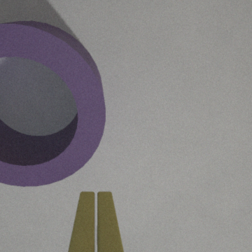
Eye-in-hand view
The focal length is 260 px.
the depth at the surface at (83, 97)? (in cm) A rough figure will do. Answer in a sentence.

The distance between the lens and the surface at (83, 97) is 16 centimetres.

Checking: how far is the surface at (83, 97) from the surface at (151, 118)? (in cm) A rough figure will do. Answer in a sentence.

The actual distance between the surface at (83, 97) and the surface at (151, 118) is close to 8 centimetres.

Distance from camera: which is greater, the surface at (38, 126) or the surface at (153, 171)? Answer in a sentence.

Comparing the surface at (38, 126) with the surface at (153, 171), the object at greater depth is the surface at (153, 171).

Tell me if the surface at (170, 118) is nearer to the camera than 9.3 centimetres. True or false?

false

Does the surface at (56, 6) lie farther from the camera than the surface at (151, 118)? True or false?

false

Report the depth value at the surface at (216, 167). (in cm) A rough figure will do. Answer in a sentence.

The distance between the lens and the surface at (216, 167) is 26 centimetres.

